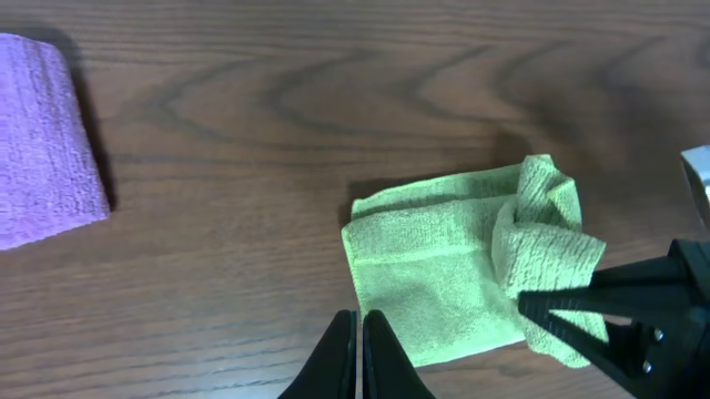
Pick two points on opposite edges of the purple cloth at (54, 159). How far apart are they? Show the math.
True size: about 12.8 cm
Edges: (54, 48), (54, 234)
Apparent size = 234 - 48 = 186 px
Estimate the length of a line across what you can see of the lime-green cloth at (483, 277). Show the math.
True size: about 15.9 cm
Edges: (361, 306), (603, 250)
Apparent size = sqrt((603 - 361)^2 + (306 - 250)^2) = 248 px
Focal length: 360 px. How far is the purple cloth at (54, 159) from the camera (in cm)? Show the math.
Distance = focal length * true size / apparent size = 360 * 12.8 / 186 = 24.8 cm
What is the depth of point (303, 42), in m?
0.304
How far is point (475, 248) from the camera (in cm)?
28.5
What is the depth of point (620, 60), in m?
0.357
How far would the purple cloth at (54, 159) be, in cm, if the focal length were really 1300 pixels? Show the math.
Distance = focal length * true size / apparent size = 1300 * 12.8 / 186 = 89.5 cm
